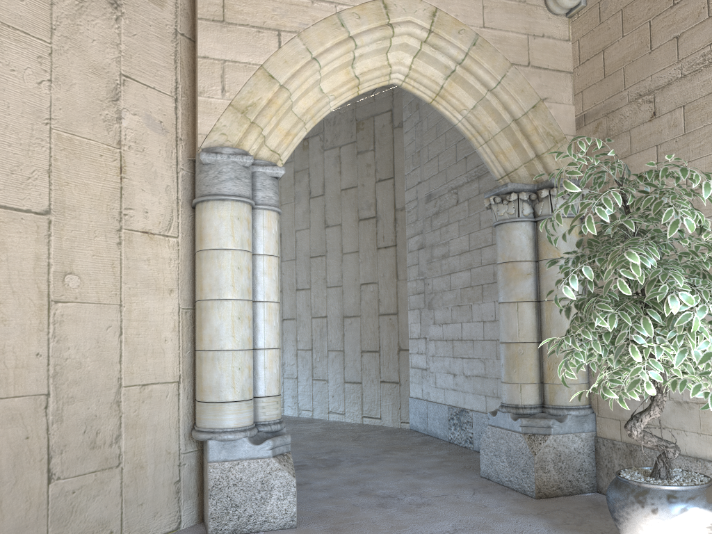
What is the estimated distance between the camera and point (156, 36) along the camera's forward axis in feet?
9.43

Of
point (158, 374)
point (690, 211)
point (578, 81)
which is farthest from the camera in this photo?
point (578, 81)

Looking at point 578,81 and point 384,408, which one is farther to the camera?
point 384,408

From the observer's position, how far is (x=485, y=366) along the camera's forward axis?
14.8ft

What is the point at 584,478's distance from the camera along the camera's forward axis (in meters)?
3.34

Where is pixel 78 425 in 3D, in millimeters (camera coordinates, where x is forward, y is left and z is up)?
(2421, 1089, -512)

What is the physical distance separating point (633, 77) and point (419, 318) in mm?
2944

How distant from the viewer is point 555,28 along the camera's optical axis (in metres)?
3.57

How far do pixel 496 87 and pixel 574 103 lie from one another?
1.69ft

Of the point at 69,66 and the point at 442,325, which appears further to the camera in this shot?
the point at 442,325

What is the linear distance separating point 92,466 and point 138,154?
134 centimetres

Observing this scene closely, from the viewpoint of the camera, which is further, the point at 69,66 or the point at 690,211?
the point at 69,66

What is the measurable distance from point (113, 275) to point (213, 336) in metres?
0.50

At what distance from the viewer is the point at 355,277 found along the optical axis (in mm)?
6380

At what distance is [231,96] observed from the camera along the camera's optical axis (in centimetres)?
295

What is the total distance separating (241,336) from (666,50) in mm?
2423

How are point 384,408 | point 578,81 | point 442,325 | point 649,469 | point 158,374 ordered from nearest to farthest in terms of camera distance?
point 649,469 < point 158,374 < point 578,81 < point 442,325 < point 384,408

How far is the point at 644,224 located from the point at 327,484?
7.43 ft

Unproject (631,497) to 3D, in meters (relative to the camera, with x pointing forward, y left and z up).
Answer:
(2.24, -1.00, -0.74)

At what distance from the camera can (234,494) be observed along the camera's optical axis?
109 inches

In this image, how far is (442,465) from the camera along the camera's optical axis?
4.15 meters

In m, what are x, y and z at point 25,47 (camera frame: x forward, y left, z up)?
(2.31, 1.24, 0.93)

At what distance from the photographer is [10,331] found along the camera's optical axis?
220 cm
